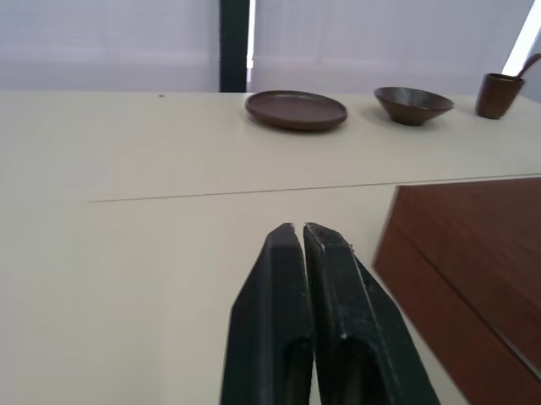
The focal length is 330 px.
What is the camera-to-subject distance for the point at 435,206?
21.4cm

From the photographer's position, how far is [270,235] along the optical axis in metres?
0.08

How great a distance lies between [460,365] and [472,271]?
0.06m

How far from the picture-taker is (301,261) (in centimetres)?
7.4

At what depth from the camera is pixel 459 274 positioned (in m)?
0.19

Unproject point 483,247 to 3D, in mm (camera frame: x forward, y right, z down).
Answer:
(180, 116, 26)

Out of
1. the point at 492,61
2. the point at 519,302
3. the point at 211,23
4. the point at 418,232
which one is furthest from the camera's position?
the point at 492,61

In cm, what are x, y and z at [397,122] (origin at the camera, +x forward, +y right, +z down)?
(60.2, 23.0, -14.0)

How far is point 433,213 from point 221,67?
0.66 meters

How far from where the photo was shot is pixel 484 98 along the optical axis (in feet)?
2.11

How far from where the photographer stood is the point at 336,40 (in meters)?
0.76

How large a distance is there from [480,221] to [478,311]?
5.5 cm

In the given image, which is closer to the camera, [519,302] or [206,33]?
[519,302]

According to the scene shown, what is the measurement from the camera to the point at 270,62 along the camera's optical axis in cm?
76.3

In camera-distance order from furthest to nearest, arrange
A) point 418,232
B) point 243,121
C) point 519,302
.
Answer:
point 243,121 > point 418,232 > point 519,302

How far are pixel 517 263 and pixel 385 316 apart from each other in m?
0.15

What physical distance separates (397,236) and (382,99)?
396 mm

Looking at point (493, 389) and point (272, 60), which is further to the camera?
point (272, 60)

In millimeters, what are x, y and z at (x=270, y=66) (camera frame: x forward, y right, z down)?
(766, 1, -308)

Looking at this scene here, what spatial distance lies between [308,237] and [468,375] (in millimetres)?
166

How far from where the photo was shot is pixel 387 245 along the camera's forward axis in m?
0.25

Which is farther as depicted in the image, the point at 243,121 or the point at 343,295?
the point at 243,121

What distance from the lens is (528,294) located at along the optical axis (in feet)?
0.50
